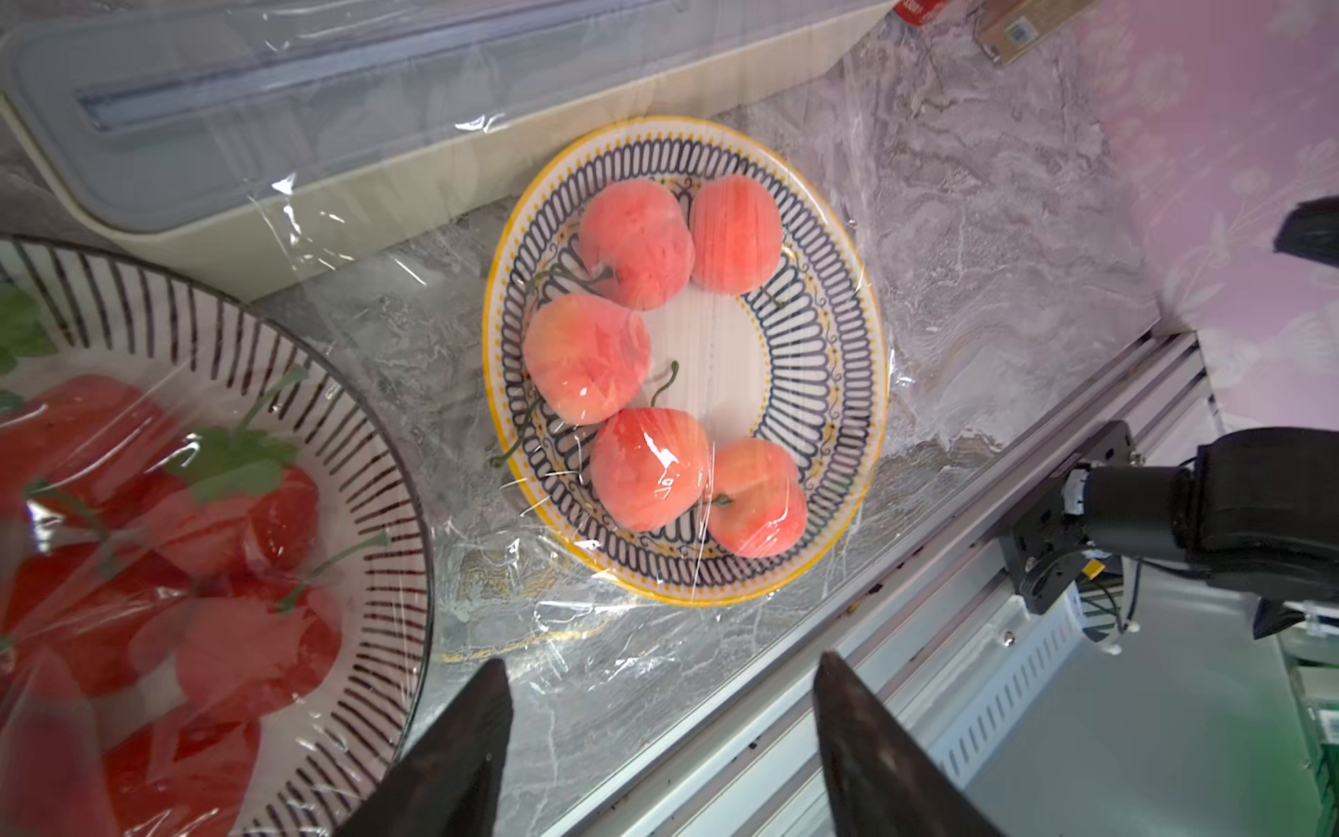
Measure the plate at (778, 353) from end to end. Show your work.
Physical size ≈ 20.5 cm
Edge pixels: (643, 119), (725, 604)
Apparent size = √((725 - 643)² + (604 - 119)²) = 492 px
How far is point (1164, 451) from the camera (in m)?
0.461
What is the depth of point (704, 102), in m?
0.245
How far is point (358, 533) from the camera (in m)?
0.164
